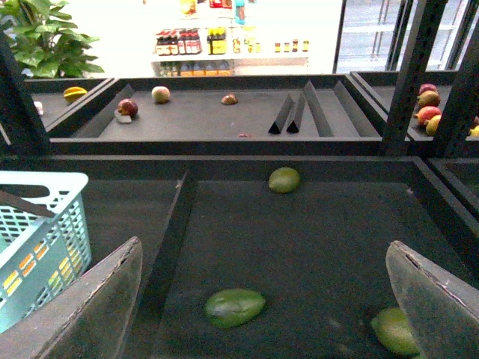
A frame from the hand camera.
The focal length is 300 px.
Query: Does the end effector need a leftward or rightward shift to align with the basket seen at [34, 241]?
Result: left
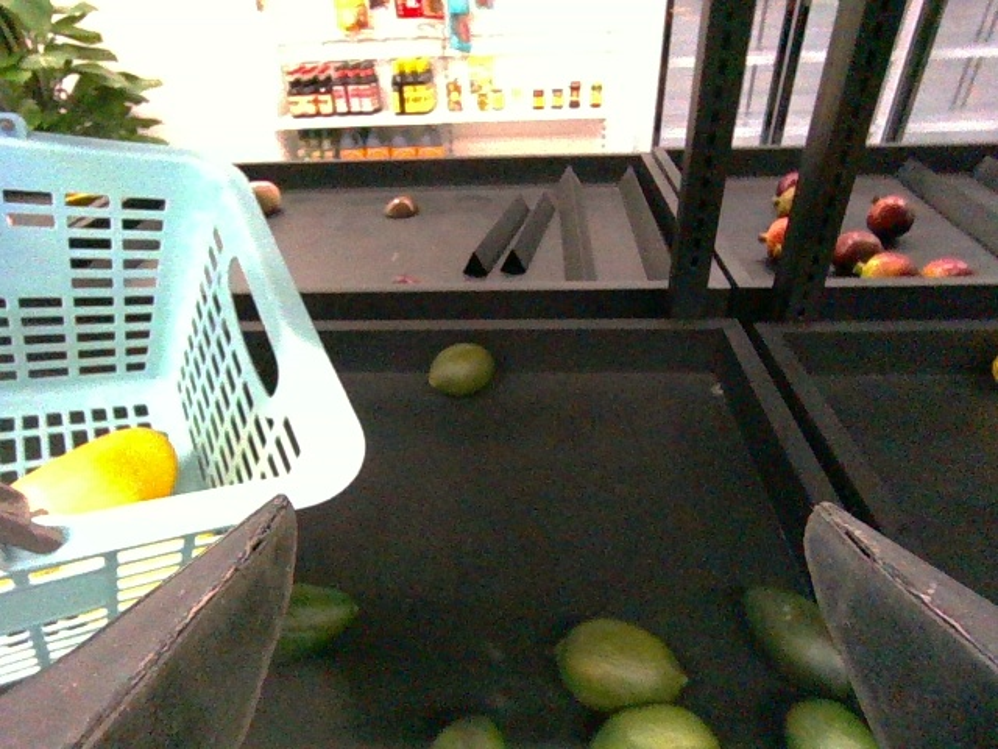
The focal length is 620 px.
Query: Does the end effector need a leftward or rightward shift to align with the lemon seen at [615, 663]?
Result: right
